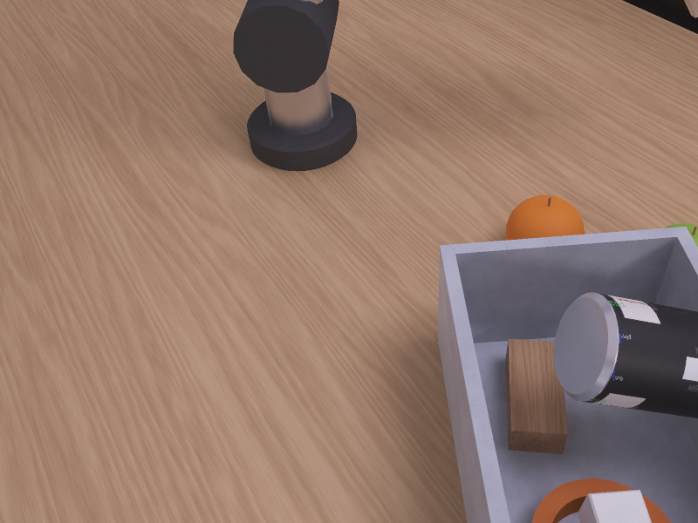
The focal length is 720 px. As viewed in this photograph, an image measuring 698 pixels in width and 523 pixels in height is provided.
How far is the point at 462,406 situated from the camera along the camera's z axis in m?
0.517

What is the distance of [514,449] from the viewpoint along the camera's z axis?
0.582 meters

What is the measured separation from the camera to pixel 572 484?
53.4 cm

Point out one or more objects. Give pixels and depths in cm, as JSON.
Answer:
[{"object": "block", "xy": [534, 398], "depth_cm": 58.3}]

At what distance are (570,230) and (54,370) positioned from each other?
504 mm

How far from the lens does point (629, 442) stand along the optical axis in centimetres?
58.1

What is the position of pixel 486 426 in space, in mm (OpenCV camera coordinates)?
(89, 107, 468)

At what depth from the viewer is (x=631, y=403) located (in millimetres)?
475

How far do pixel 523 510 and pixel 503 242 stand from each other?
20.8cm

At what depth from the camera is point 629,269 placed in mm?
603

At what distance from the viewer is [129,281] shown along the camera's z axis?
759 millimetres

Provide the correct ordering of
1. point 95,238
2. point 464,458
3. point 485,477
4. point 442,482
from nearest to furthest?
point 485,477, point 464,458, point 442,482, point 95,238

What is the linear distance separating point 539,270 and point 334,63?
22.47 inches

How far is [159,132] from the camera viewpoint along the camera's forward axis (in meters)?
0.957

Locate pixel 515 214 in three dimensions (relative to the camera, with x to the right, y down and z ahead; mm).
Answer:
(162, -46, 705)

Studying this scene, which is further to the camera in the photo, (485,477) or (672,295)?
(672,295)

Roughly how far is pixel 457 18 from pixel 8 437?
2.830 ft

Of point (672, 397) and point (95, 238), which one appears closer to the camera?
point (672, 397)
